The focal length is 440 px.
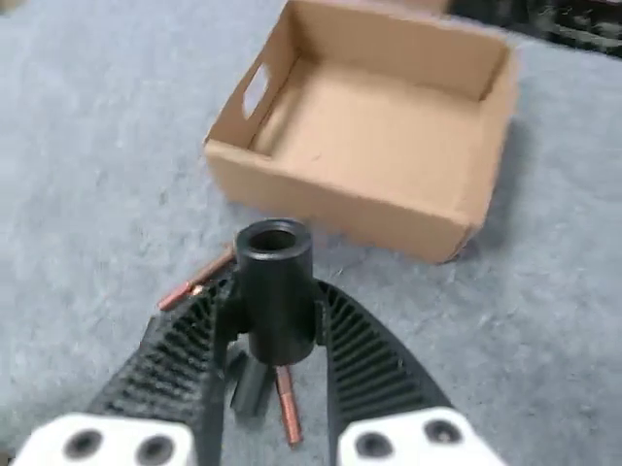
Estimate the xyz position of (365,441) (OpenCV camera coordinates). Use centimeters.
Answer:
(1.1, 3.7, 7.8)

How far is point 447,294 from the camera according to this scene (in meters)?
0.303

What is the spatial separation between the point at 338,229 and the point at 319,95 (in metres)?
0.134

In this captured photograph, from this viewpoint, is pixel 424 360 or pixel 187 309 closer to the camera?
pixel 187 309

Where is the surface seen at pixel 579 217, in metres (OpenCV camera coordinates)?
(0.200, -0.007, 0.323)

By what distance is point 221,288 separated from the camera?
0.404 ft

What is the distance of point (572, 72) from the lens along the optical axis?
38.4cm

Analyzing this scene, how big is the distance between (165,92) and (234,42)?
82mm

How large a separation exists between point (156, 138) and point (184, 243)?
0.104 meters

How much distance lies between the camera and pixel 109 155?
1.215ft

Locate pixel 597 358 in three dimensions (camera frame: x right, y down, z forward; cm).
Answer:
(18.5, 8.3, 28.0)

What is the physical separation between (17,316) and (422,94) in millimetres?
357

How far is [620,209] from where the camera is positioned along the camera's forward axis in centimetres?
32.3

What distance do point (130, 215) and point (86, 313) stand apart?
79 mm

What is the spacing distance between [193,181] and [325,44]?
6.60 inches

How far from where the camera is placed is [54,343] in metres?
0.304

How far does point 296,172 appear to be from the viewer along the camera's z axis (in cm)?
27.9

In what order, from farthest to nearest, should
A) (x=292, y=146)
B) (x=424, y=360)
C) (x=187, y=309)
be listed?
(x=292, y=146) → (x=424, y=360) → (x=187, y=309)

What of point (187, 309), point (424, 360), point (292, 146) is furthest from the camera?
point (292, 146)

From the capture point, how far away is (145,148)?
0.371 metres

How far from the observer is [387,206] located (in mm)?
274

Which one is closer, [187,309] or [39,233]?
[187,309]
